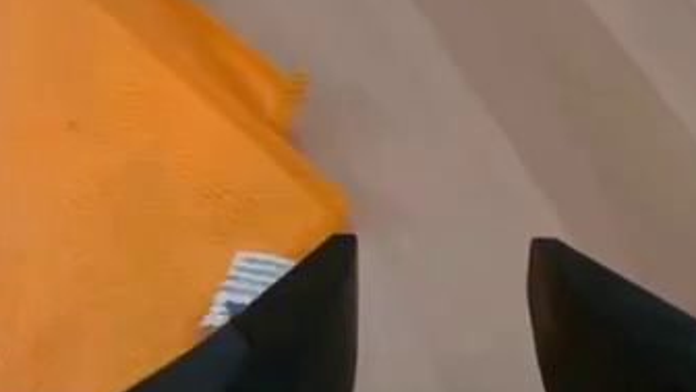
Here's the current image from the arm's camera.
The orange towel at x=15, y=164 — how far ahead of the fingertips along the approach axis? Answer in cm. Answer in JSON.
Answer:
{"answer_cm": 7.4}
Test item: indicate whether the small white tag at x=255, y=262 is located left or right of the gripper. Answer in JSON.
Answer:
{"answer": "left"}
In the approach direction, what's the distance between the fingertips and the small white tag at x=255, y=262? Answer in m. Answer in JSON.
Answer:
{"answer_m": 0.054}
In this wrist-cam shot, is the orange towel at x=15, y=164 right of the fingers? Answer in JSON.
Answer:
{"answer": false}
